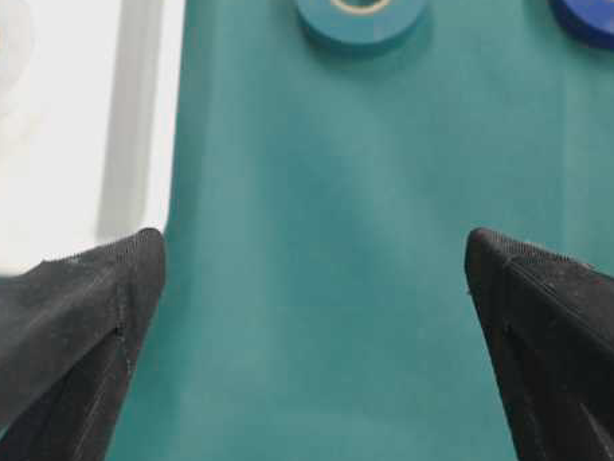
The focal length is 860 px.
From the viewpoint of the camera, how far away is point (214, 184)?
17.17 inches

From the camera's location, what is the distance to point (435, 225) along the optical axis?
16.96 inches

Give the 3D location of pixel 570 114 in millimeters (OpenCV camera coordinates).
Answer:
(137, -60, 445)

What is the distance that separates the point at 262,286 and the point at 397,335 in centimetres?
7.0

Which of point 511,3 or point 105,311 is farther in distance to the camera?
point 511,3

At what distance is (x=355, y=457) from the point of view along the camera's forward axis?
40.3 cm

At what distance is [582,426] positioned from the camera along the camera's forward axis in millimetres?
130

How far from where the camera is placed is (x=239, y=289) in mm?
423

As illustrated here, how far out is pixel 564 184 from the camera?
0.436 metres

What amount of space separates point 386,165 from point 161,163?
115 mm

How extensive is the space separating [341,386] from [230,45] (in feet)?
0.619

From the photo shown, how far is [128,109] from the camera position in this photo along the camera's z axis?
0.444 metres

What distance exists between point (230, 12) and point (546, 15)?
17.1 cm

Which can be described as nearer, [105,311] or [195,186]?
[105,311]

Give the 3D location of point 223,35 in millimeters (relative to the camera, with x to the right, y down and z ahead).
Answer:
(-45, -105, 457)

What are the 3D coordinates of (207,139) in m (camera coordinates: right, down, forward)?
(-0.052, -0.047, 0.442)

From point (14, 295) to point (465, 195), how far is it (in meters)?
0.338

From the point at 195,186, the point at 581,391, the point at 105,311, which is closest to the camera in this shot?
the point at 581,391

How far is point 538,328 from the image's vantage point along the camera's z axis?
0.405 feet

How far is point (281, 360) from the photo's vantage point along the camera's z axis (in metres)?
0.414

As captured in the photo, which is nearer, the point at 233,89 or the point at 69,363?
the point at 69,363

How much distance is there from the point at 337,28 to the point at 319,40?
0.048 feet

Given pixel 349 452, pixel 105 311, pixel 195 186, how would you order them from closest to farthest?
pixel 105 311, pixel 349 452, pixel 195 186
